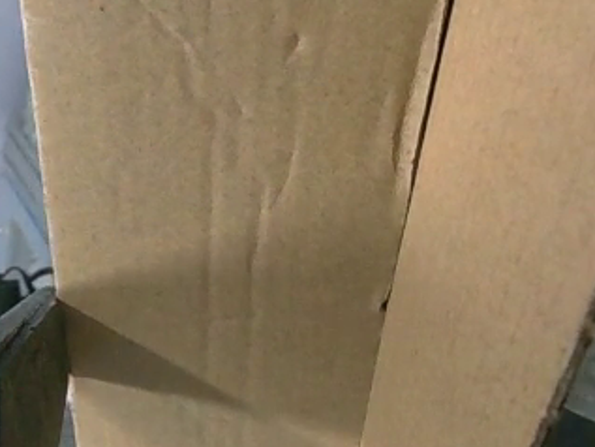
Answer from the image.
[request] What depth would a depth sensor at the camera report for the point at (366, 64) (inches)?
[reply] I'd estimate 3.8 inches.
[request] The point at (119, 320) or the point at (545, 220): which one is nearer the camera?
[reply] The point at (545, 220) is nearer the lens.
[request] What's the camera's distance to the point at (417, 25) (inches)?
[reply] About 3.7 inches from the camera.
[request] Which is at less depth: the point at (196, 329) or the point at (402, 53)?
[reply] The point at (402, 53) sits closer.
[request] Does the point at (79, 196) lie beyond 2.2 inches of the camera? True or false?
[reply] True
